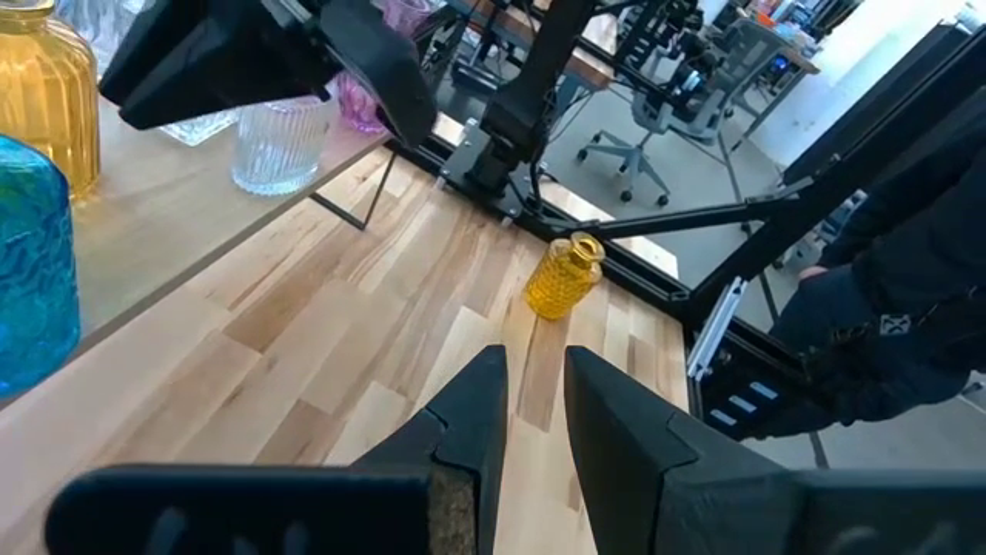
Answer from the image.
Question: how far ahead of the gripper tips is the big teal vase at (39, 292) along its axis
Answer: 67 mm.

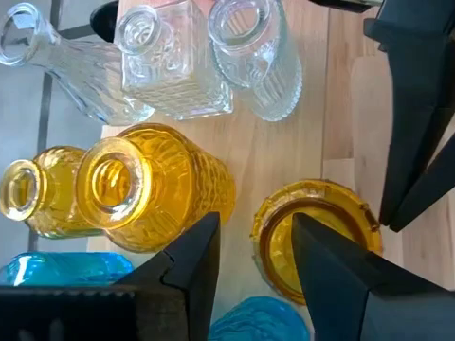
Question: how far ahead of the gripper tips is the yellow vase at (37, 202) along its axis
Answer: 56 mm.

